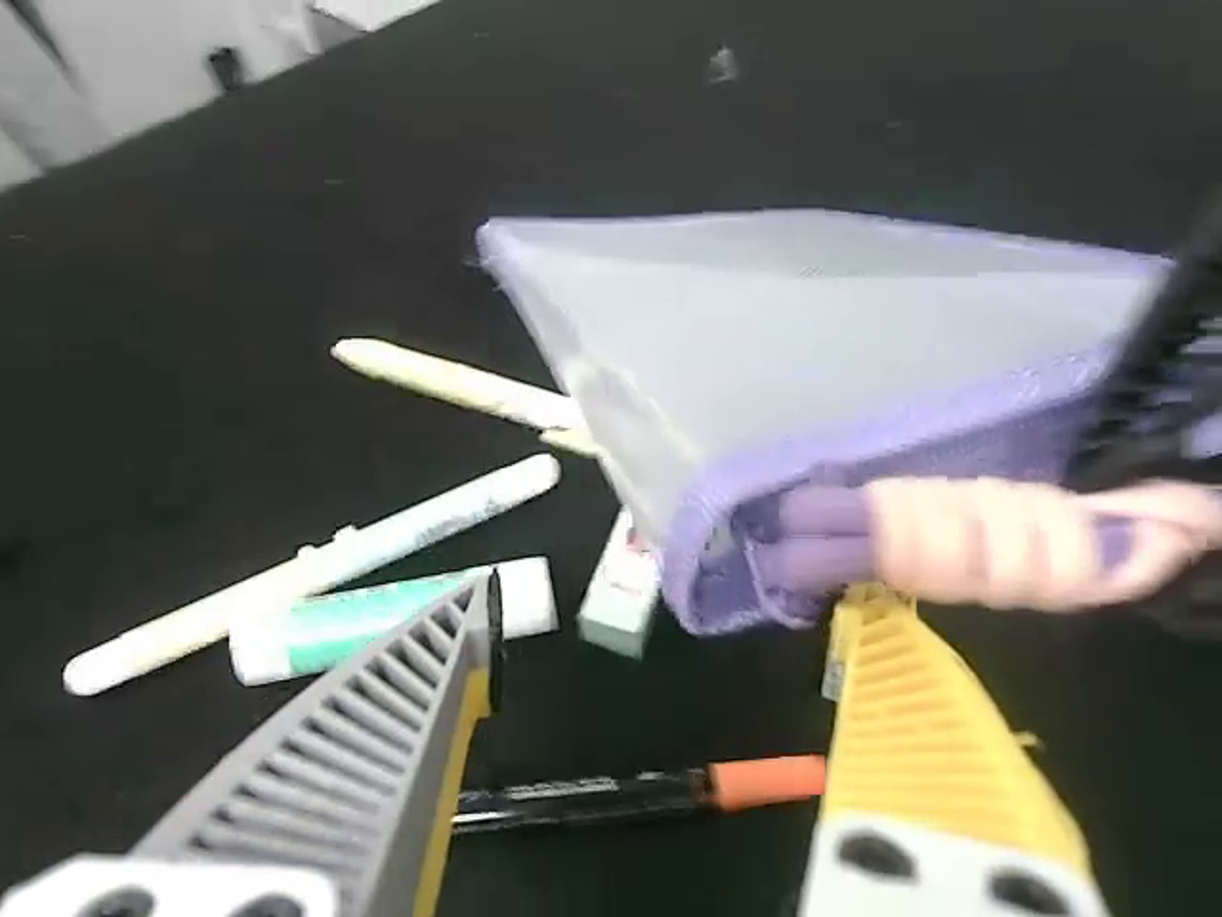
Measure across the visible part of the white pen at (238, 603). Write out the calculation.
Real span: about 15.6 cm
Endpoints: (65, 681), (556, 461)
Apparent span = sqrt((556 - 65)^2 + (681 - 461)^2) = 538 px
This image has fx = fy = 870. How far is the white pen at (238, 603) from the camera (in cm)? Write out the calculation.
Depth = focal length * real span / apparent span = 870 * 15.6 / 538 = 25.2 cm
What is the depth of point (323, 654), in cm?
23.8
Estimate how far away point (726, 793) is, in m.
0.21
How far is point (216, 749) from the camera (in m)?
0.23
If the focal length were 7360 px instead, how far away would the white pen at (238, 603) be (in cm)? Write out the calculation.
Depth = focal length * real span / apparent span = 7360 * 15.6 / 538 = 213.4 cm
